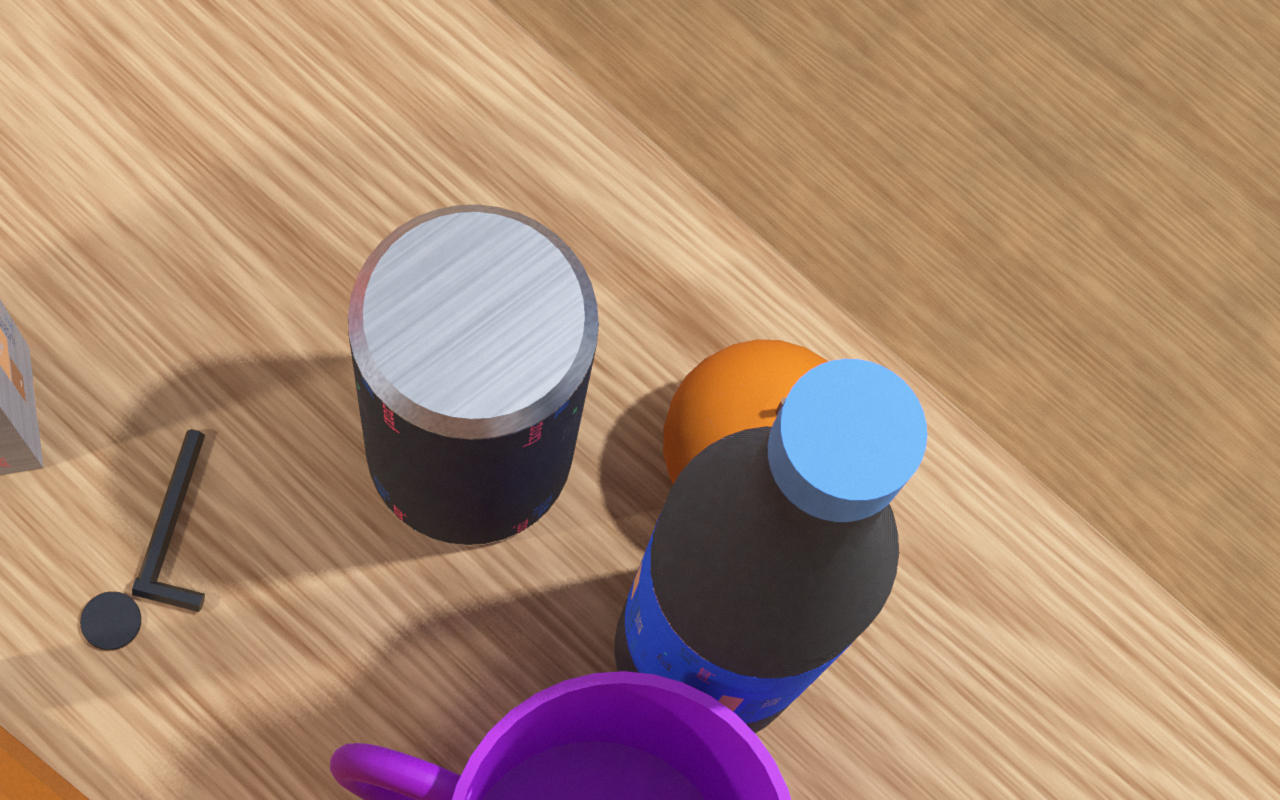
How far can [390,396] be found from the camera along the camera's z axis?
0.50 metres

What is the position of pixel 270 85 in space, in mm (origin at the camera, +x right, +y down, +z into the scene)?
(-125, -107, 654)

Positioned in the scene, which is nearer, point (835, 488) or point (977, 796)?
point (835, 488)

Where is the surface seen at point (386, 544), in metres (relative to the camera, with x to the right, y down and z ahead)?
(-0.080, 0.046, 0.608)

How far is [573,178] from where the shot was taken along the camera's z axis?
0.65 metres

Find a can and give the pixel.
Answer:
(471, 369)

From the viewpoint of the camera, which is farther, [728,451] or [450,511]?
[450,511]

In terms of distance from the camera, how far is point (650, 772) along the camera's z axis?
589 millimetres

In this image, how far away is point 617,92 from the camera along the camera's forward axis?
1.37 metres

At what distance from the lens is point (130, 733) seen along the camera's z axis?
58.3 centimetres

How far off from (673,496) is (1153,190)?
998 millimetres

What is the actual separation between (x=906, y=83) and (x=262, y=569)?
89.8cm

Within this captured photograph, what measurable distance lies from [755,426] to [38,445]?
22.4cm

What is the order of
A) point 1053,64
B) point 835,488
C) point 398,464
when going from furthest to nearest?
1. point 1053,64
2. point 398,464
3. point 835,488

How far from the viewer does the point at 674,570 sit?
0.47 metres

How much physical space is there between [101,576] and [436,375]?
0.532ft

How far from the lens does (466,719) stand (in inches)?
23.36

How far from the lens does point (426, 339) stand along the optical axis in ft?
1.65

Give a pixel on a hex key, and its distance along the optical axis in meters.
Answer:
(166, 530), 0.598 meters
